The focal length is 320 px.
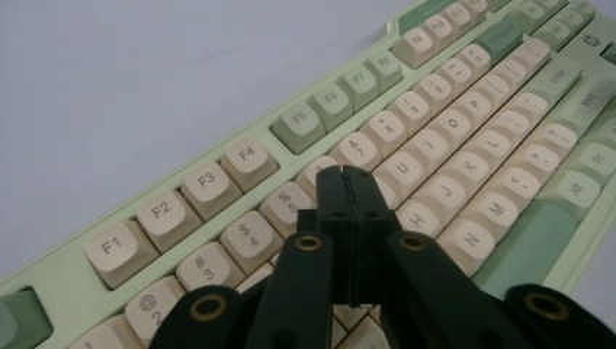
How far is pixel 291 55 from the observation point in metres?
0.218

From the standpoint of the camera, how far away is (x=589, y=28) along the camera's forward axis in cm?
20.2

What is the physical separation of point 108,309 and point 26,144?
0.129m

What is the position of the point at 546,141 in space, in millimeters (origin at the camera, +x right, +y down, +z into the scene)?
(112, -16, 147)

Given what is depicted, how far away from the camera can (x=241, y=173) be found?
4.89 inches

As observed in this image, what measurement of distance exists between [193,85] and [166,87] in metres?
0.017

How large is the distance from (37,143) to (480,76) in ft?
0.812

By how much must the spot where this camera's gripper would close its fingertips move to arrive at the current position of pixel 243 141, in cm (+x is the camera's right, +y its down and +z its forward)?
(-3.6, -2.1, 1.6)

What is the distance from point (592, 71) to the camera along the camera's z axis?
18.0 centimetres

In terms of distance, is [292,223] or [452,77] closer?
[292,223]

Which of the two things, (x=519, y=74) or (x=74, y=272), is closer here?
(x=74, y=272)

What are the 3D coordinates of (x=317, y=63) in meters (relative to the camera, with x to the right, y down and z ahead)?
(0.006, -0.076, 0.215)

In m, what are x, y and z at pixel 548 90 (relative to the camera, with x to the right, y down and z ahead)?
(0.125, -0.044, 0.163)

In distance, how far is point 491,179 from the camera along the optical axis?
13.9 cm

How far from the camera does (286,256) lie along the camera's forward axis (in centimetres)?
6.7

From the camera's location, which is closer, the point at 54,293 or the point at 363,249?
the point at 363,249

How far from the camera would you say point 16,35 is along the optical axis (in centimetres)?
22.3

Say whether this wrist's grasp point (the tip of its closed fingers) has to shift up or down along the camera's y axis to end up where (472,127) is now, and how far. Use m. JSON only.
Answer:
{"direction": "up", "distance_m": 0.030}

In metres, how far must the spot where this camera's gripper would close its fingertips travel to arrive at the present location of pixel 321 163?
0.020

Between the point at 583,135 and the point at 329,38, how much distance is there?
163 millimetres

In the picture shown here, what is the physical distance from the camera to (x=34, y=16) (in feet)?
0.769

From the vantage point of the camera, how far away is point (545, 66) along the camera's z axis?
180mm

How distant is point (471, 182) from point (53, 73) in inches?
10.07

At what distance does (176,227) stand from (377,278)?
7.4 centimetres

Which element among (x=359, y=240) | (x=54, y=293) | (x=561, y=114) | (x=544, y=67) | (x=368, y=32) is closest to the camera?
(x=359, y=240)

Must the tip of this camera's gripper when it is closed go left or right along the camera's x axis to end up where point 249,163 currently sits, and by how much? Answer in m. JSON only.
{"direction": "left", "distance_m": 0.033}

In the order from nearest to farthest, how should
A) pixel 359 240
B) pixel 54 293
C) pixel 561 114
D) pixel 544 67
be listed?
pixel 359 240
pixel 54 293
pixel 561 114
pixel 544 67
